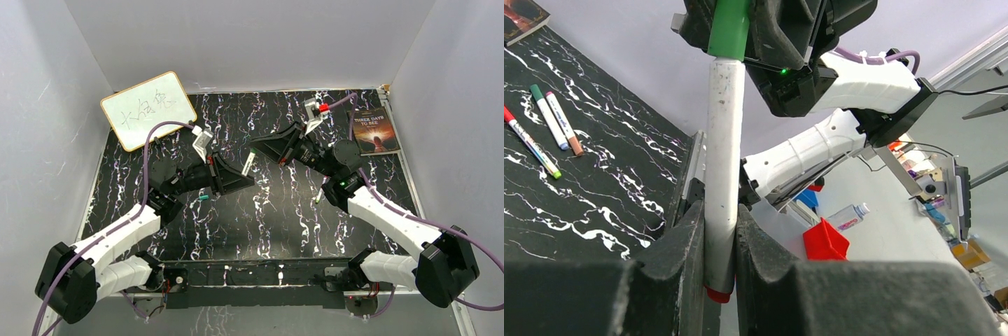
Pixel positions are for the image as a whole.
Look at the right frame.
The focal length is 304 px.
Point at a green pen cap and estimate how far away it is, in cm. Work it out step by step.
Position in the image: (729, 27)
Edge pixels: (712, 25), (747, 31)
Apparent span = √((747 − 712)² + (31 − 25)²) = 36 px
Actual span ≈ 1.2 cm
Depth = focal length × actual span / apparent span = 304 × 1.2 / 36 = 10.1 cm
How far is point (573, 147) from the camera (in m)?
0.465
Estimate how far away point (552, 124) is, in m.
0.460
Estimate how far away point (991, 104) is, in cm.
57.6
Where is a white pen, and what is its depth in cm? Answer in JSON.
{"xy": [723, 141], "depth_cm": 10.5}
